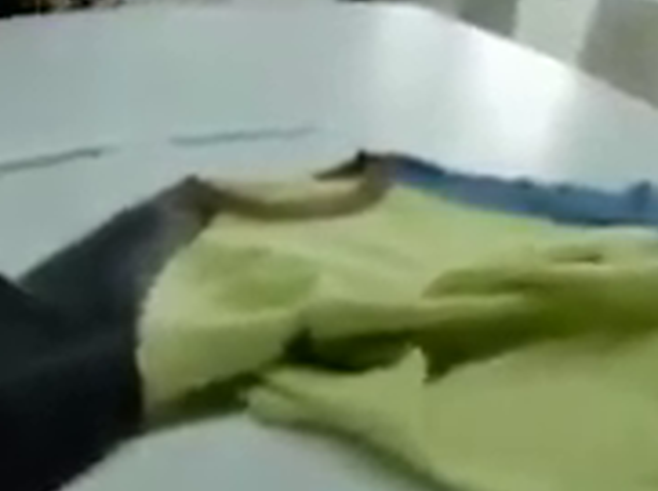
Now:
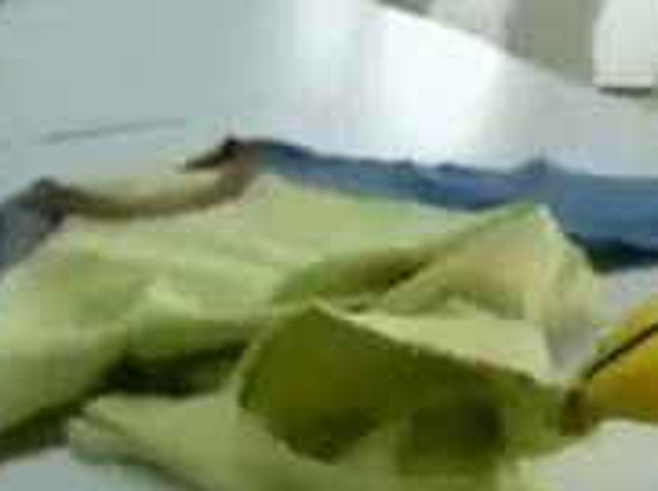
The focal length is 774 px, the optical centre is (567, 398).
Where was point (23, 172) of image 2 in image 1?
[164, 170]
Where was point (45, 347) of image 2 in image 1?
[224, 324]
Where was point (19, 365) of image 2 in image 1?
[200, 338]
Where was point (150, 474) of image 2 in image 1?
[335, 441]
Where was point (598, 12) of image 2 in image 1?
out of view
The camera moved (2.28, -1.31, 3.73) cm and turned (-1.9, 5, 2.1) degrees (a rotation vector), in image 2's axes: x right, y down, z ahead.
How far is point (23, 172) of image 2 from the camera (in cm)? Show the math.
Match in image 1: (164, 170)
Lens distortion: too large to triangulate
Estimated depth ≈ 33.8 cm
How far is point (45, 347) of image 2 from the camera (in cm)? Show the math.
Match in image 1: (224, 324)
Lens distortion: too large to triangulate
Estimated depth ≈ 20.7 cm
